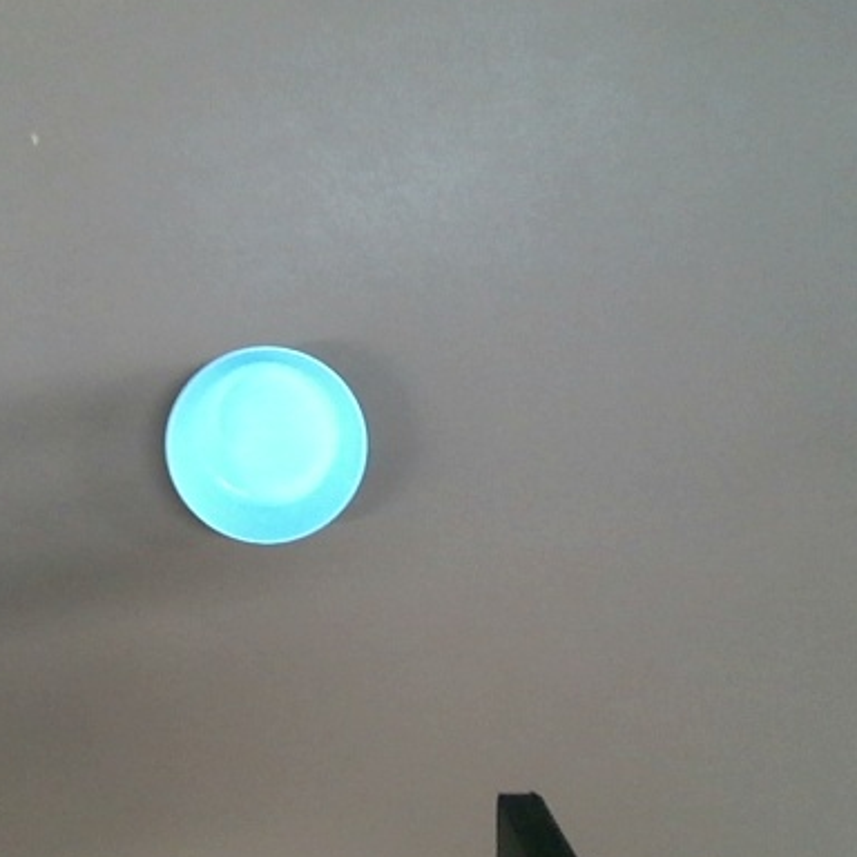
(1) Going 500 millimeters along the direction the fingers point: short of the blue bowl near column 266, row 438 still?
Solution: no
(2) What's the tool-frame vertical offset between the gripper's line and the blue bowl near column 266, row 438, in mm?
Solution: 51 millimeters up
